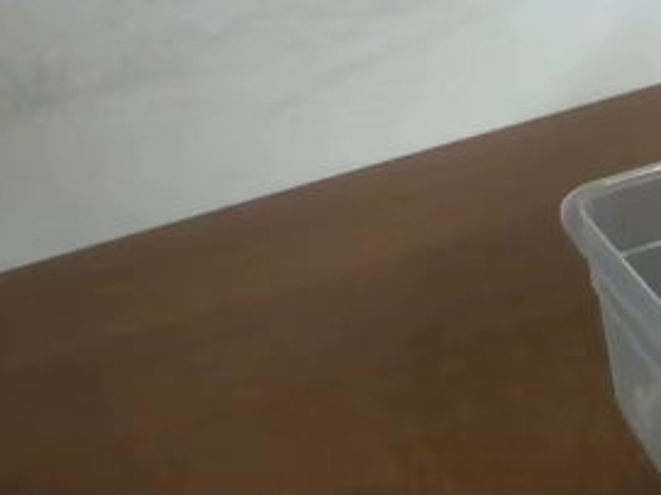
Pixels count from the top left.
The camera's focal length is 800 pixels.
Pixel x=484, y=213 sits 521 mm from the camera.
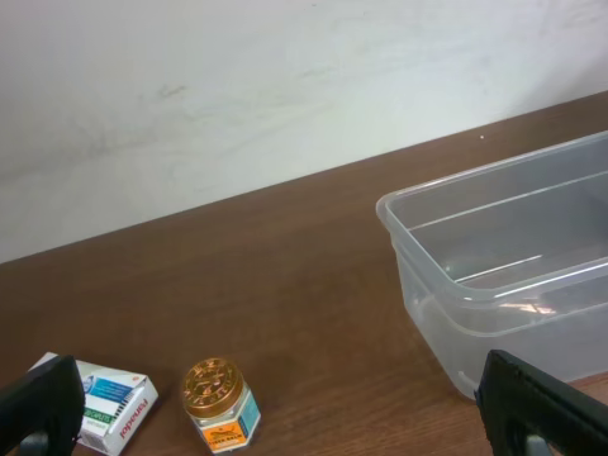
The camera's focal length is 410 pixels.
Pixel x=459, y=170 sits 549 mm from the camera.
